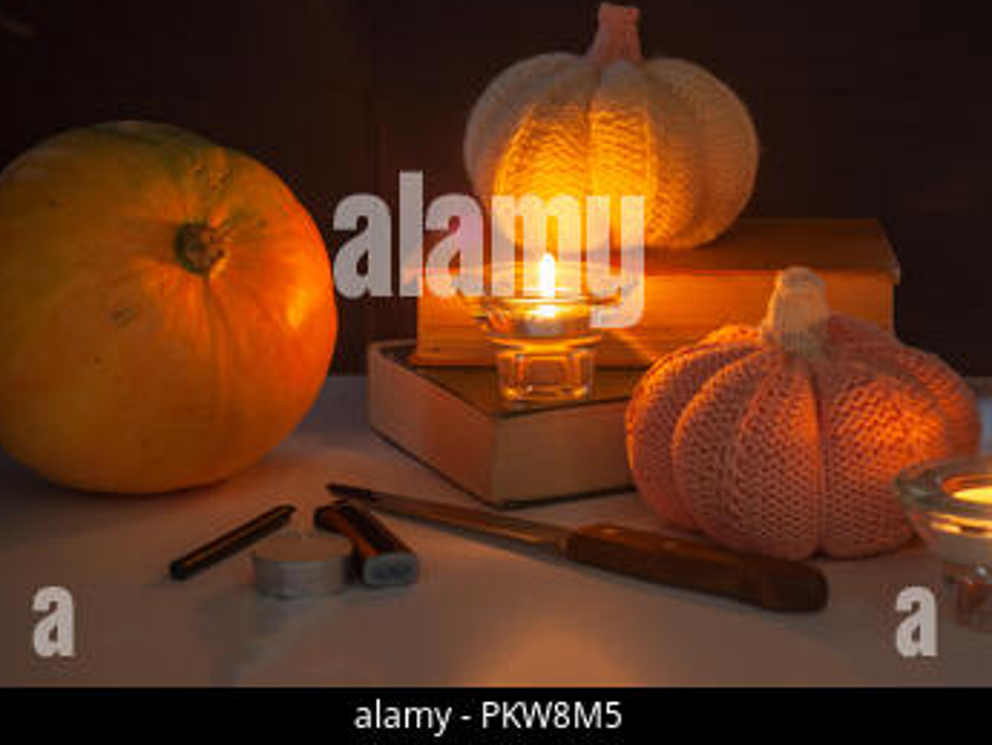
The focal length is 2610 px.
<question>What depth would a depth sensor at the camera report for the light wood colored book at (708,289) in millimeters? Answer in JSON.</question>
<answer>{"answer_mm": 1120}</answer>
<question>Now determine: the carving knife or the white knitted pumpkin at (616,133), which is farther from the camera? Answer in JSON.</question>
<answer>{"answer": "white knitted pumpkin"}</answer>
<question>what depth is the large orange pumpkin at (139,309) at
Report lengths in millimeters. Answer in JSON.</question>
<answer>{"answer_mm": 1025}</answer>
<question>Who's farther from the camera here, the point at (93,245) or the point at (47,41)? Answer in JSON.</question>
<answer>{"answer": "point at (47,41)"}</answer>
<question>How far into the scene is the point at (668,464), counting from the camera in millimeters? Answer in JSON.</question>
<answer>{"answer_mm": 1001}</answer>
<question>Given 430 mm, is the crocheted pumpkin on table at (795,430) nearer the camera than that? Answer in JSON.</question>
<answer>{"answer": false}</answer>
